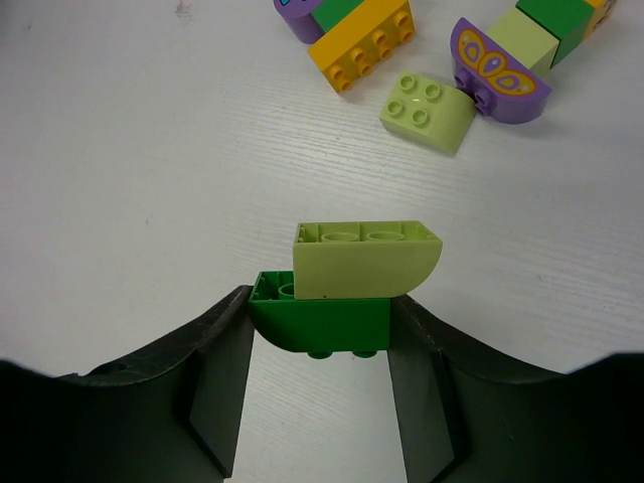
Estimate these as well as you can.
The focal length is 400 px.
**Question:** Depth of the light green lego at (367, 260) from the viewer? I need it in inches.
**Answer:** 5.0 inches

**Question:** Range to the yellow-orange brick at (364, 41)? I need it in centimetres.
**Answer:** 23.5 centimetres

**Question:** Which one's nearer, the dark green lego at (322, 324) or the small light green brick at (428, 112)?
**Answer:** The dark green lego

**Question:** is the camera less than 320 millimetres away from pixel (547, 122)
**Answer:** Yep

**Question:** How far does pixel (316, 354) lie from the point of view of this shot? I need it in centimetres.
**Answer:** 13.9 centimetres

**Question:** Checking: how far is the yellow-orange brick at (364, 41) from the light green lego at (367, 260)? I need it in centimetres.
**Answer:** 16.6 centimetres

